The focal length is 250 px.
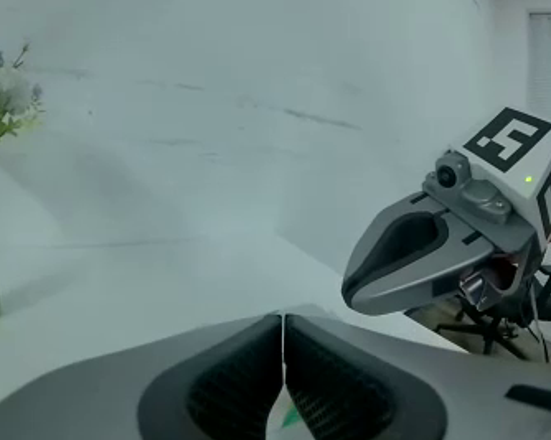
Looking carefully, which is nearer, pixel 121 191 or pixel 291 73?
pixel 121 191

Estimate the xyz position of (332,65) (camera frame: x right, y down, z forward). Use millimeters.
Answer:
(165, -454, 638)

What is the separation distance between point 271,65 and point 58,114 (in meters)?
0.474

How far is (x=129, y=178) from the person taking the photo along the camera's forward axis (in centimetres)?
45.9

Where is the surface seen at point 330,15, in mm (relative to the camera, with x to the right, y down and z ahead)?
(158, -594, 579)

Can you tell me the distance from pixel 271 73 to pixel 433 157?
3.407 ft

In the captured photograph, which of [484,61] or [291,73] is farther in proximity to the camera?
[484,61]

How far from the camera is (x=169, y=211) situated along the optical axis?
524mm

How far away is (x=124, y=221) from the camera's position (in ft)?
1.568

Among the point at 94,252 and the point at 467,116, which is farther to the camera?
the point at 467,116

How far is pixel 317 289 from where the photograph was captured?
1.532ft

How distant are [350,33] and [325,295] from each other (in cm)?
75.8

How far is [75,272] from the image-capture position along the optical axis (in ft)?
1.200

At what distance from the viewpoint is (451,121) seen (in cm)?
119.5

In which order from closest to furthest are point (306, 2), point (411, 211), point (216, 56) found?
point (411, 211) < point (216, 56) < point (306, 2)

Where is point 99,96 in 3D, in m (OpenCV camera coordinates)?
(-0.332, -0.225, 0.381)

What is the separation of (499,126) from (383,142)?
798 mm

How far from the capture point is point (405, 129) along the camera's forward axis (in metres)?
0.932

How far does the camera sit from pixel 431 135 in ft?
3.567

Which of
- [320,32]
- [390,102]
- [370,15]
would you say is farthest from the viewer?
[390,102]

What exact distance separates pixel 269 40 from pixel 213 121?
0.819ft

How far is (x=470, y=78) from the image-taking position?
4.121ft

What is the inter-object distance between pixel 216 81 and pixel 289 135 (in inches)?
9.25
